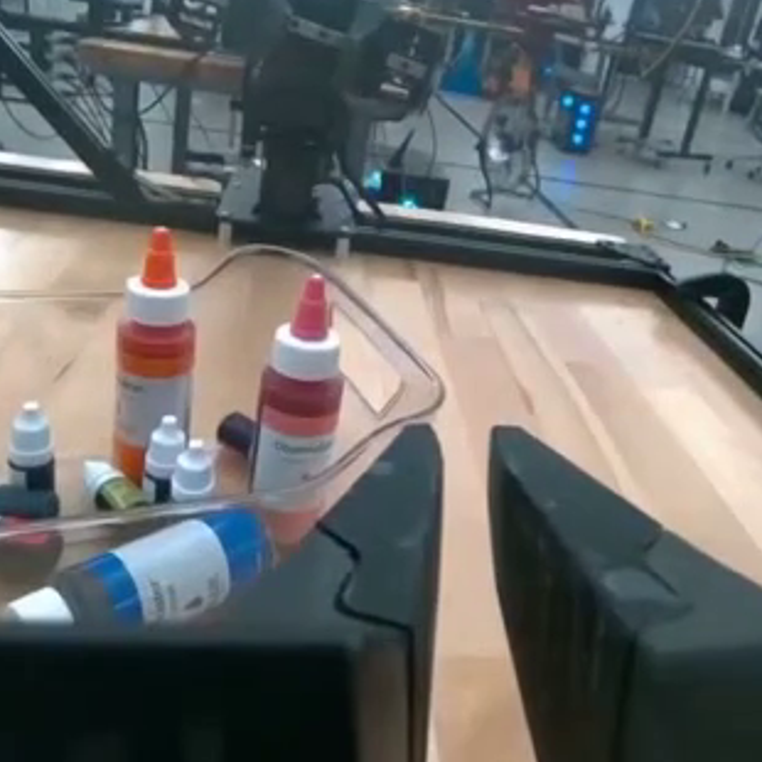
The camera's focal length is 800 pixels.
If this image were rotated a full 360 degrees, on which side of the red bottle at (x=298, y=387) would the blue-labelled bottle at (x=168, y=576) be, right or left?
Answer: left
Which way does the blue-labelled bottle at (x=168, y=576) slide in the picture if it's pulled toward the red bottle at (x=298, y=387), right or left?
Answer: right
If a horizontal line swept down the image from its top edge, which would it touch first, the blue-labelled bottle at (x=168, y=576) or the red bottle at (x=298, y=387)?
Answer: the red bottle
